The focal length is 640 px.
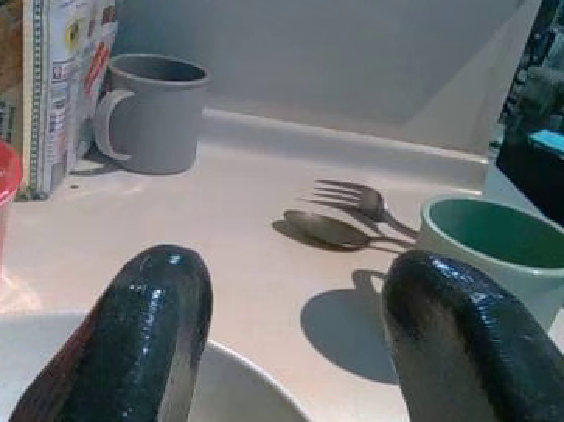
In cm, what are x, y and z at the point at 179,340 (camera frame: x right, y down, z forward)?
(-1.2, 1.5, 7.3)

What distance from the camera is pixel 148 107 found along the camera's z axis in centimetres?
48.9

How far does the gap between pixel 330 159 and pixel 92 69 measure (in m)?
0.241

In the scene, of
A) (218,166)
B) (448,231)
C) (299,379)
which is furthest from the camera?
(218,166)

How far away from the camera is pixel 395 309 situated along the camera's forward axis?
0.100m

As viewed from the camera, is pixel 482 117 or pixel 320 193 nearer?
pixel 320 193

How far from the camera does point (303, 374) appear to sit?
0.330m

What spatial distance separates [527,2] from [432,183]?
7.20 inches

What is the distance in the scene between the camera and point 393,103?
23.77 inches

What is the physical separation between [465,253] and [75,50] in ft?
0.917

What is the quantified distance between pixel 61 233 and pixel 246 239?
0.127 metres

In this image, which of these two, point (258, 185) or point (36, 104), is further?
point (258, 185)

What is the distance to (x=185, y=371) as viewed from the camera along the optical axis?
0.254ft

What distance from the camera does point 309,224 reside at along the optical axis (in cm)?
47.8

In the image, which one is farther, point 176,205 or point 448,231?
point 176,205

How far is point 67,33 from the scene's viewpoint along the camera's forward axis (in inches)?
15.60

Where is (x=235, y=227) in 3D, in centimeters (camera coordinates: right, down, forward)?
(-3.5, 1.2, 46.5)

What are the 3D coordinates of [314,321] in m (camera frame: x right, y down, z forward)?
(0.019, 0.066, 0.375)

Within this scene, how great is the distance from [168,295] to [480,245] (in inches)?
13.20

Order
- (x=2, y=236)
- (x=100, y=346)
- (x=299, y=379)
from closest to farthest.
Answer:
(x=100, y=346)
(x=2, y=236)
(x=299, y=379)

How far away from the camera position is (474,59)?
0.594 m

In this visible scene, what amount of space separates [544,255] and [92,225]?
0.286 metres

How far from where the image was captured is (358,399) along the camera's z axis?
32.0 centimetres
